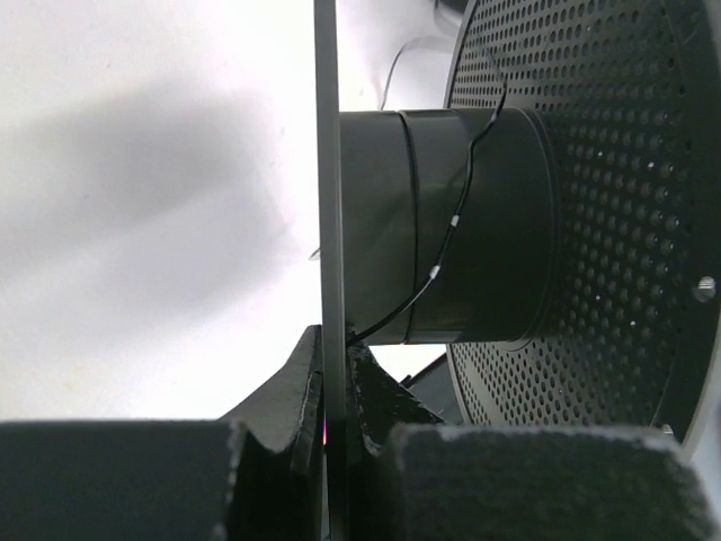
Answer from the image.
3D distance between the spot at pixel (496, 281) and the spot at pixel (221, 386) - 24 cm
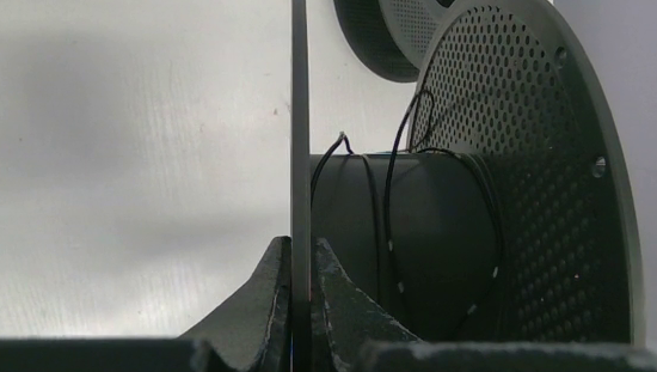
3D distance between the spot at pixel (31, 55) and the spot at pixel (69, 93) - 4 cm
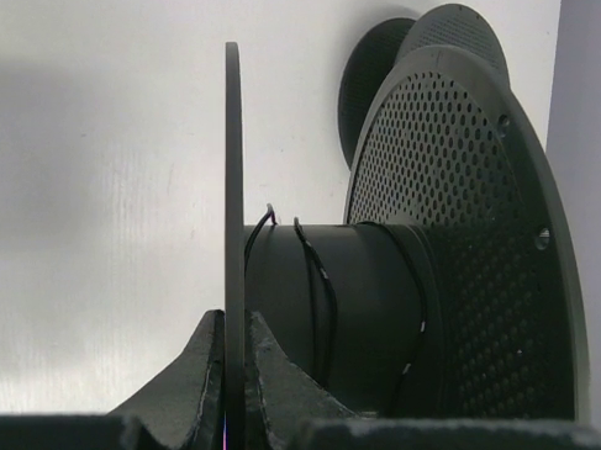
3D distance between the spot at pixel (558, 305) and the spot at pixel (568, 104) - 86 cm
